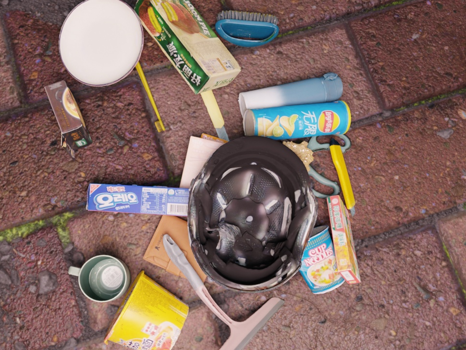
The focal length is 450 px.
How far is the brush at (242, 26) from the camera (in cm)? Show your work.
Opposite edges: (214, 26), (278, 32)
True span parallel to the image plane: about 14.4 cm
Apparent span = sqrt((278 - 214)^2 + (32 - 26)^2) = 64 px
Distance = focal length * true span / apparent span = 450 * 14.4 / 64 = 101.2 cm
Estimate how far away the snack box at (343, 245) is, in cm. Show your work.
Opposite edges: (335, 195), (350, 284)
True span parallel to the image plane: about 17.5 cm
Apparent span = sqrt((350 - 335)^2 + (284 - 195)^2) = 90 px
Distance = focal length * true span / apparent span = 450 * 17.5 / 90 = 87.5 cm
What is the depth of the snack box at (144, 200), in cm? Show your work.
Opposite edges: (87, 196), (188, 202)
True span parallel to the image plane: about 19.9 cm
Apparent span = sqrt((188 - 87)^2 + (202 - 196)^2) = 101 px
Distance = focal length * true span / apparent span = 450 * 19.9 / 101 = 88.7 cm
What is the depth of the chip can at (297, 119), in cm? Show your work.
Opposite edges: (243, 126), (350, 116)
True span parallel to the image plane: about 22.3 cm
Apparent span = sqrt((350 - 243)^2 + (126 - 116)^2) = 107 px
Distance = focal length * true span / apparent span = 450 * 22.3 / 107 = 93.8 cm
